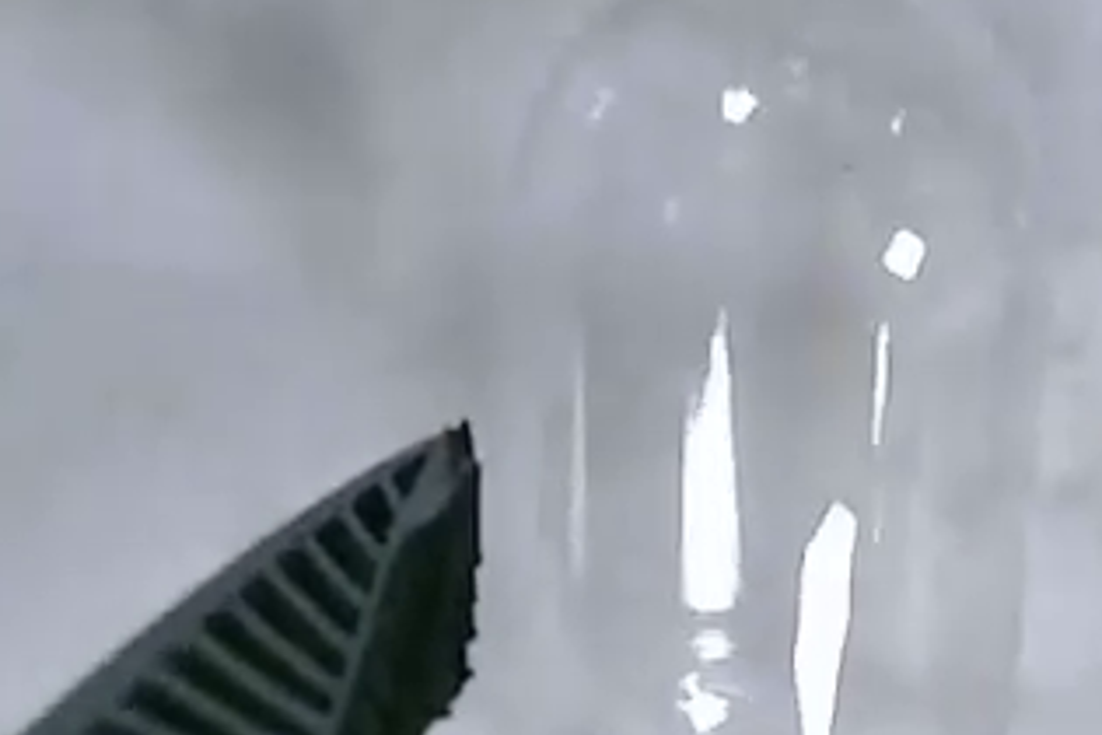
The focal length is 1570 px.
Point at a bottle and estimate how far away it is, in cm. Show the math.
Pixel: (771, 211)
Opposite edges: (509, 370), (1037, 377)
Apparent size = √((1037 - 509)² + (377 - 370)²) = 528 px
Physical size ≈ 5.1 cm
Distance = focal length · physical size / apparent size = 1570 · 5.1 / 528 = 15.2 cm
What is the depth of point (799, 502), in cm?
15.5
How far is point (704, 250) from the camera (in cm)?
14.6
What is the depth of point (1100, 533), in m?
0.159
